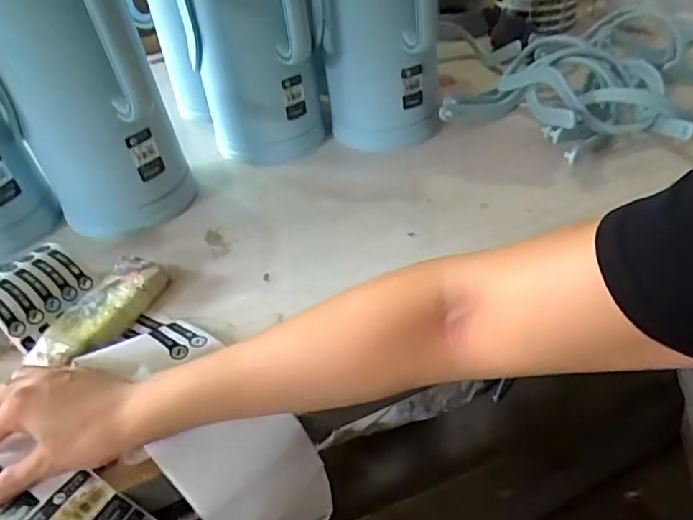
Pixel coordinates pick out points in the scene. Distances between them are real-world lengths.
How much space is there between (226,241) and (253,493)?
29.0cm

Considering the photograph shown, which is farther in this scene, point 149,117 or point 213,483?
point 149,117

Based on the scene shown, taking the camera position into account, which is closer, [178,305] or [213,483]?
[213,483]

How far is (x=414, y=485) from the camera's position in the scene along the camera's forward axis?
1046mm

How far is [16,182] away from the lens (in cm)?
64.9

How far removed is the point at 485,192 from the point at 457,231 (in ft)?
0.254

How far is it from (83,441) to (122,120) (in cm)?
35.1

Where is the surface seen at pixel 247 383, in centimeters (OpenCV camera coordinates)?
(-6.6, 8.2, 38.1)

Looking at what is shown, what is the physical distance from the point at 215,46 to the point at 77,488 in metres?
0.506

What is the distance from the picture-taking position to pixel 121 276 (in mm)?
573

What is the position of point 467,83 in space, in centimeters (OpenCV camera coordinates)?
(20.9, -30.5, 95.8)

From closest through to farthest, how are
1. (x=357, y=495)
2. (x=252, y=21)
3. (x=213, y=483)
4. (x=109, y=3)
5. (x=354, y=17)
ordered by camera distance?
(x=213, y=483) → (x=109, y=3) → (x=252, y=21) → (x=354, y=17) → (x=357, y=495)

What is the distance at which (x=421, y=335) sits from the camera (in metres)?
0.353

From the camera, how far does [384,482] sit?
41.42 inches

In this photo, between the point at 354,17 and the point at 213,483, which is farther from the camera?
the point at 354,17

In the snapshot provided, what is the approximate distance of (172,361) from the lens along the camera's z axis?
0.489 m

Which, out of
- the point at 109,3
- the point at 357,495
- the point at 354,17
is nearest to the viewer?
the point at 109,3

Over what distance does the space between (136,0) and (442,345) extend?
2.566ft

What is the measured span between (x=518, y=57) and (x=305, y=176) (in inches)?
15.92

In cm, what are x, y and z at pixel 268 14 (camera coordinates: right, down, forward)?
(-9.3, -29.4, 67.8)

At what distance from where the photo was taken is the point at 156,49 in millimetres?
1008

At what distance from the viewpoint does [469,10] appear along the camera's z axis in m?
1.096

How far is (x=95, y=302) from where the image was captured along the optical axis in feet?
1.796
